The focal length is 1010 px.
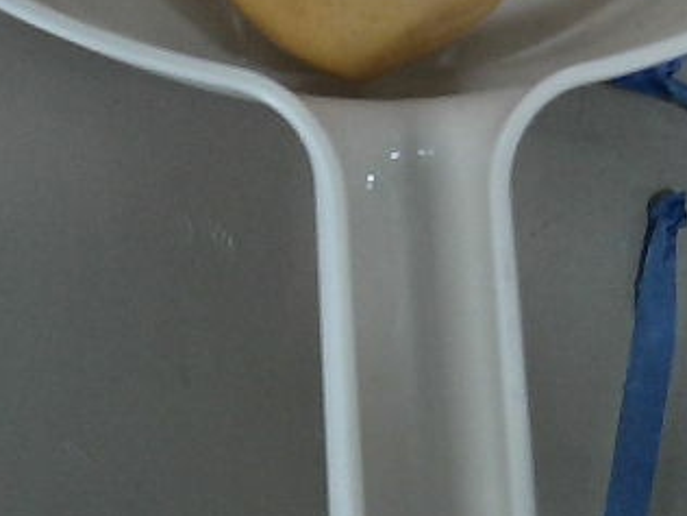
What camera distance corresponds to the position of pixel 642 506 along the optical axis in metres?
0.225

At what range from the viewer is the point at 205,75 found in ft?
0.517

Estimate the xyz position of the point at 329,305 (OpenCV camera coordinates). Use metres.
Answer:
(-0.002, 0.007, 0.145)

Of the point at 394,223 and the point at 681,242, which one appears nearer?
the point at 394,223

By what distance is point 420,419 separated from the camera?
147 mm

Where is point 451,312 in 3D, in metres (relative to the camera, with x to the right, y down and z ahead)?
(0.016, 0.008, 0.149)

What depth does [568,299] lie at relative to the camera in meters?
0.224

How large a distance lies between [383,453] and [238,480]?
0.279ft

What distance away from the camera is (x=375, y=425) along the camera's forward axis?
145 mm

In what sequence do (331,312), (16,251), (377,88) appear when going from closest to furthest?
(331,312)
(377,88)
(16,251)

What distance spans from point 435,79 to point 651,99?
0.183 feet

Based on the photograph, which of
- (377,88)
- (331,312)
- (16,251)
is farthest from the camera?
(16,251)

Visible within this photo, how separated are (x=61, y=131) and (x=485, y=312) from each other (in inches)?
4.56

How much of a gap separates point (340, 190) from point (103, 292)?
0.296 ft

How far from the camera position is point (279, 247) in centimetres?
22.2

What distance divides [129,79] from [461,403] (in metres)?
0.116

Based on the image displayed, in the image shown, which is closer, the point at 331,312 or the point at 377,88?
the point at 331,312

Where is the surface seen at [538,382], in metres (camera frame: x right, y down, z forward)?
(0.043, 0.028, 0.224)

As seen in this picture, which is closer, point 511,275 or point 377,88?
point 511,275

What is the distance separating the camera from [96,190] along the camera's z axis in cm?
22.0

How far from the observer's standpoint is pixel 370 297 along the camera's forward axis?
149 mm

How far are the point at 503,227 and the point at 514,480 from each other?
0.036 metres

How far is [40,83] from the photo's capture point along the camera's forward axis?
220mm
